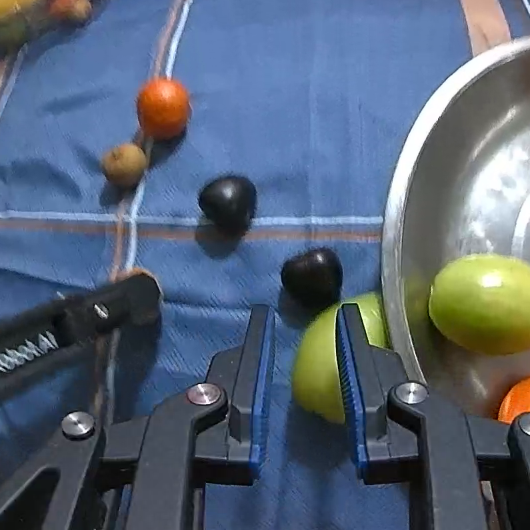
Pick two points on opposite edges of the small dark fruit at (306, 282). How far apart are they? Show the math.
Real size ≈ 2.5 cm
Edges: (286, 291), (342, 269)
Size in the image = √((342 − 286)² + (291 − 269)²) = 60 px
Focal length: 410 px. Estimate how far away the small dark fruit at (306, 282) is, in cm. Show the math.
Distance = focal length × real size ÷ size in the image = 410 × 2.5 ÷ 60 = 17.1 cm
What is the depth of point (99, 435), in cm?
6.2
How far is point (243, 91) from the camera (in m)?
0.231
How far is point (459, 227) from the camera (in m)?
0.178
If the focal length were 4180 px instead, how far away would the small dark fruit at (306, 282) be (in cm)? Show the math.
Distance = focal length × real size ÷ size in the image = 4180 × 2.5 ÷ 60 = 174.2 cm
